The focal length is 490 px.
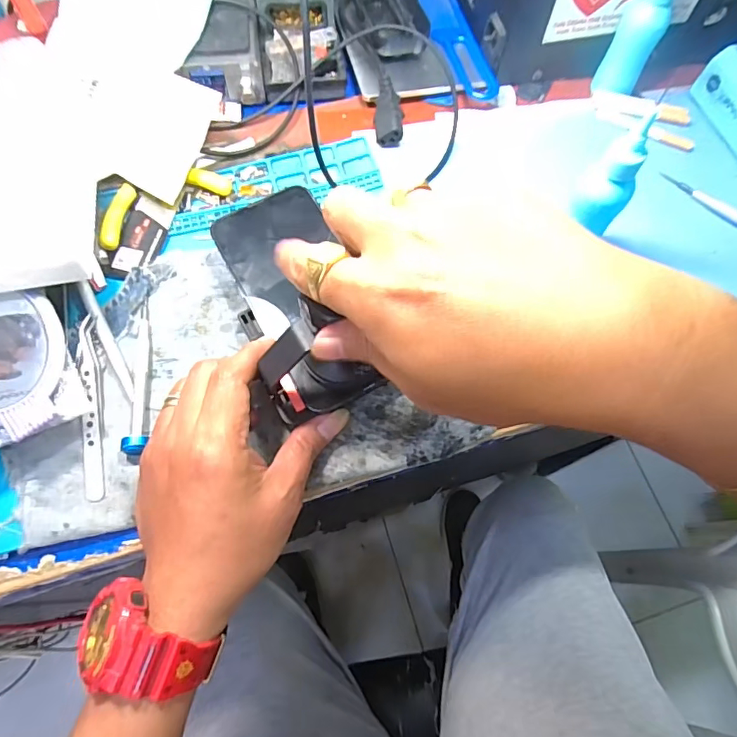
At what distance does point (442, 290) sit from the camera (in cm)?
16.6

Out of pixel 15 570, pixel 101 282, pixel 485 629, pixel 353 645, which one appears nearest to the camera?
pixel 15 570

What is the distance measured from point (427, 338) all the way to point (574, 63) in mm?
407

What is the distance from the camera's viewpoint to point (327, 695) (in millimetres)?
480

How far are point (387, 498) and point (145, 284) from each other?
0.306m

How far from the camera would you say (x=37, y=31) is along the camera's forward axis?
1.248ft

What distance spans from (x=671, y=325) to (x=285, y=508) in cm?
20.6

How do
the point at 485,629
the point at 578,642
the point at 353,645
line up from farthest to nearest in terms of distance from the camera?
1. the point at 353,645
2. the point at 485,629
3. the point at 578,642

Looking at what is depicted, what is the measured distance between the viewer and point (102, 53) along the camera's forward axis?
0.399 metres

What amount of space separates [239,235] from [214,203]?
6.6cm

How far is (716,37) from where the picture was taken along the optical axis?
1.454 ft

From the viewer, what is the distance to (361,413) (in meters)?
0.320

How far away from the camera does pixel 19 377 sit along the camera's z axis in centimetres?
31.6

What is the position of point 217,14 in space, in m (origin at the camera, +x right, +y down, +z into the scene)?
(-0.126, -0.296, 0.410)

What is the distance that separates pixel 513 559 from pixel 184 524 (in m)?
0.393

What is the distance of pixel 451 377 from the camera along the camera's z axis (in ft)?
0.555

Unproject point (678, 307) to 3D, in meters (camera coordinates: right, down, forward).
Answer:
(0.092, -0.018, 0.146)

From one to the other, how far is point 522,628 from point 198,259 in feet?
1.496

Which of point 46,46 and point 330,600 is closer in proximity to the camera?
point 46,46

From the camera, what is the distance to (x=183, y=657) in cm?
23.8

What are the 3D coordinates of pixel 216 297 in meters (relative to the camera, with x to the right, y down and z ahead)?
(-0.109, -0.051, 0.352)

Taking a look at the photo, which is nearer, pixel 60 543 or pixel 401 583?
pixel 60 543
